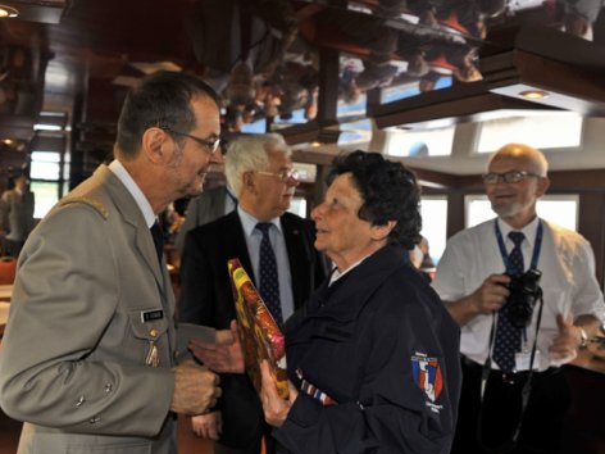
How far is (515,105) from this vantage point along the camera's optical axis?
358cm

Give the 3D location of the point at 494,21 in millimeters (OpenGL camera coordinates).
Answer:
(913, 982, -2973)

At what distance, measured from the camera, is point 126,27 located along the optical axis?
336cm

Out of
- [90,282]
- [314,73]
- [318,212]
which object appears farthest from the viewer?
[314,73]

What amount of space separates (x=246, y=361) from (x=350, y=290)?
0.40 meters

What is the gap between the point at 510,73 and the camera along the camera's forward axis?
2.86 metres

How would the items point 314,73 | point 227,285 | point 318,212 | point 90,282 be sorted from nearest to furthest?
point 90,282, point 318,212, point 227,285, point 314,73

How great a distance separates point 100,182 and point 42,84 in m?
3.79

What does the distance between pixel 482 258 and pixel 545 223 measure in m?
0.35

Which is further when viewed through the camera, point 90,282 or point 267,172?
point 267,172

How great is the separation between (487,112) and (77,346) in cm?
316

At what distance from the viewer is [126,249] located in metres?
1.43

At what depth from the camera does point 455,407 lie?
1.66m

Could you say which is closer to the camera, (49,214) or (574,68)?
(49,214)

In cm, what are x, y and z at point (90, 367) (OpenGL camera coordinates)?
(-46, -31, -130)

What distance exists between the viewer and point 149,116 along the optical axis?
158cm

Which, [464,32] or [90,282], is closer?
[90,282]

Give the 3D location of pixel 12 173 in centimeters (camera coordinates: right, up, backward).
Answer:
(-273, 50, -561)

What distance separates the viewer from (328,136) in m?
5.41

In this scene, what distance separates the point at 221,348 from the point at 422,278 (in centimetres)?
68

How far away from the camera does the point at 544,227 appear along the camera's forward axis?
3.10 metres

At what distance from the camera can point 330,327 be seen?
1675 millimetres

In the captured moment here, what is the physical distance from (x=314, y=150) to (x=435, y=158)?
8.38 ft
